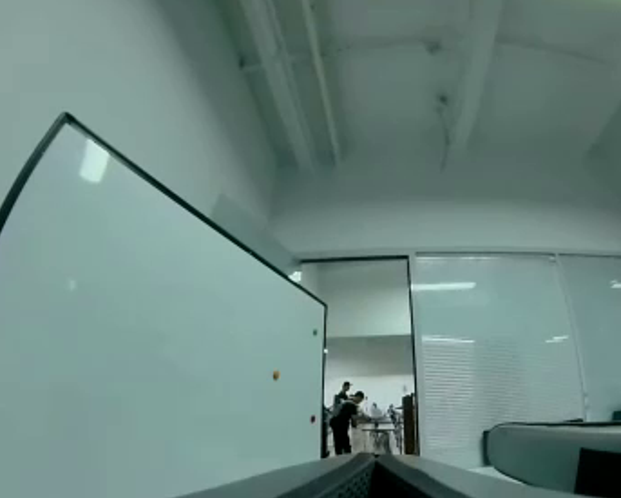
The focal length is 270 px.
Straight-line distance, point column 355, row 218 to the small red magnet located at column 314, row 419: 174 cm.
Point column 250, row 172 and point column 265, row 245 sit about 63 cm from each other.
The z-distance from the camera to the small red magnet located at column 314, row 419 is 102 cm.
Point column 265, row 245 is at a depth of 202 cm.
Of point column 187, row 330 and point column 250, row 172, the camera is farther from point column 250, row 172.
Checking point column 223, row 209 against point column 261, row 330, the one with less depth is point column 261, row 330.
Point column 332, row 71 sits 222 cm from the camera.
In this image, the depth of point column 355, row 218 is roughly 239 cm.
